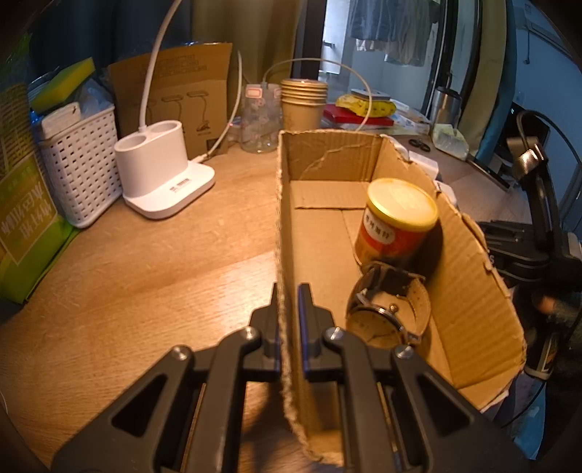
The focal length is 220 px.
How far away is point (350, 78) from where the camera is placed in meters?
1.85

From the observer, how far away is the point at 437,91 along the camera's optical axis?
43.6 centimetres

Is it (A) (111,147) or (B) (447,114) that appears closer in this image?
(A) (111,147)

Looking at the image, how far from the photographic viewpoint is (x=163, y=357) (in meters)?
0.06

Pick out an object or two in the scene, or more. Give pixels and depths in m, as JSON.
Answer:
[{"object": "cardboard box", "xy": [469, 287], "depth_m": 0.109}]

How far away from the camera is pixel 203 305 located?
146mm

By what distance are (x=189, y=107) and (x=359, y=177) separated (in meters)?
0.25

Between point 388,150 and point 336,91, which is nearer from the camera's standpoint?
point 388,150

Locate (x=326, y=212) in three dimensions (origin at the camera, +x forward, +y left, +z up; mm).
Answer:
(224, -38, 23)

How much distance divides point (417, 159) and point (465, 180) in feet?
0.52

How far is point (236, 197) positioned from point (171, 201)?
0.236ft

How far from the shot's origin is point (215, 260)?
0.18 m

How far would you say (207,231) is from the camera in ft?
0.65

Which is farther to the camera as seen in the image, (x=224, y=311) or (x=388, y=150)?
(x=388, y=150)

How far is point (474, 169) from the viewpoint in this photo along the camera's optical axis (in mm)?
402

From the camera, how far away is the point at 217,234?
197 millimetres

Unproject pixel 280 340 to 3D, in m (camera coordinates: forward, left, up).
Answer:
(0.078, 0.003, -0.040)
